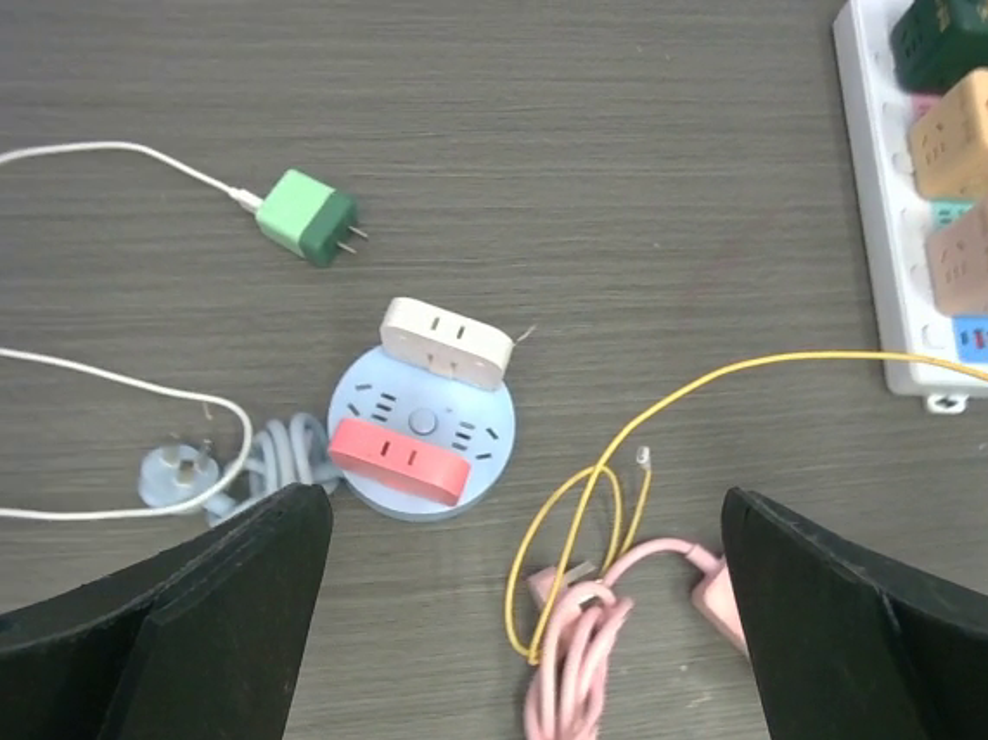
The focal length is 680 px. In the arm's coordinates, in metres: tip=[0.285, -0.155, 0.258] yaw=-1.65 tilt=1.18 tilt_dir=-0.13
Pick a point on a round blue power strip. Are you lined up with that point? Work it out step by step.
Round blue power strip: pixel (464, 419)
Spot straight below the gripper: (477, 579)
Error right in the picture ~ -0.011 m
Error up in the picture ~ 0.082 m
Picture right, in the arm's axes = (cos(yaw), sin(yaw)) = (cos(-1.65), sin(-1.65)) = (-0.079, -0.997)
Picture up, in the arm's axes = (-sin(yaw), cos(yaw)) = (0.997, -0.079)
Move = error right * picture right + error up * picture up = -0.011 * (-0.079, -0.997) + 0.082 * (0.997, -0.079) = (0.083, 0.004) m
New position = tip + move = (0.285, -0.155) + (0.083, 0.004) = (0.368, -0.151) m
Distance to move = sqrt(0.083**2 + 0.004**2) = 0.083 m
Lined up (within 0.02 m)? 0.083 >= 0.02, so no
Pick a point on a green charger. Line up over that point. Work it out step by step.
Green charger: pixel (303, 215)
Spot straight below the gripper: (477, 579)
Error right in the picture ~ -0.106 m
Error up in the picture ~ 0.202 m
Picture right, in the arm's axes = (cos(yaw), sin(yaw)) = (cos(-1.65), sin(-1.65)) = (-0.079, -0.997)
Picture up, in the arm's axes = (-sin(yaw), cos(yaw)) = (0.997, -0.079)
Move = error right * picture right + error up * picture up = -0.106 * (-0.079, -0.997) + 0.202 * (0.997, -0.079) = (0.210, 0.090) m
New position = tip + move = (0.285, -0.155) + (0.210, 0.090) = (0.495, -0.065) m
Distance to move = sqrt(0.210**2 + 0.090**2) = 0.228 m
Lined up already (within 0.02 m)? 0.228 >= 0.02, so no
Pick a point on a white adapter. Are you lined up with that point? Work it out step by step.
White adapter: pixel (442, 341)
Spot straight below the gripper: (477, 579)
Error right in the picture ~ -0.023 m
Error up in the picture ~ 0.103 m
Picture right, in the arm's axes = (cos(yaw), sin(yaw)) = (cos(-1.65), sin(-1.65)) = (-0.079, -0.997)
Picture up, in the arm's axes = (-sin(yaw), cos(yaw)) = (0.997, -0.079)
Move = error right * picture right + error up * picture up = -0.023 * (-0.079, -0.997) + 0.103 * (0.997, -0.079) = (0.105, 0.015) m
New position = tip + move = (0.285, -0.155) + (0.105, 0.015) = (0.390, -0.140) m
Distance to move = sqrt(0.105**2 + 0.015**2) = 0.106 m
Lined up (within 0.02 m)? 0.106 >= 0.02, so no
